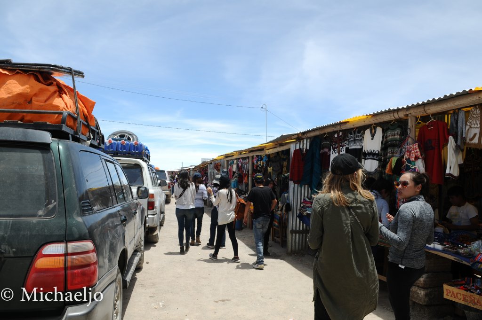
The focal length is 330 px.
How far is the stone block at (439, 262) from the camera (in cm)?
458.4
